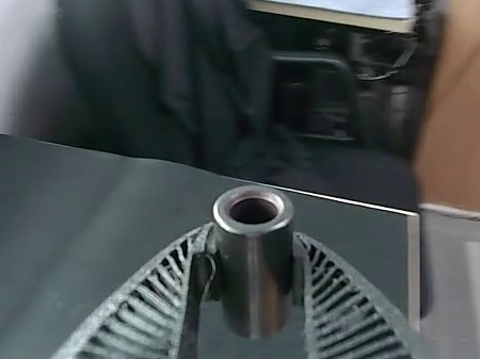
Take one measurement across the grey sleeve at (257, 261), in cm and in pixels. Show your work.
Real size ≈ 2.0 cm
Endpoints: (214, 261), (293, 261)
Size in pixels = 293 - 214 = 79 px
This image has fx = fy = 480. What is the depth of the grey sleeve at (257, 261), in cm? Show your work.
Distance = focal length × real size / size in pixels = 480 × 2.0 / 79 = 12.2 cm
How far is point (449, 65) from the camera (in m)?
1.43
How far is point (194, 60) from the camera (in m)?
0.87
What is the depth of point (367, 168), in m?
1.14
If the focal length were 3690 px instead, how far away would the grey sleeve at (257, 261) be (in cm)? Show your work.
Distance = focal length × real size / size in pixels = 3690 × 2.0 / 79 = 93.4 cm
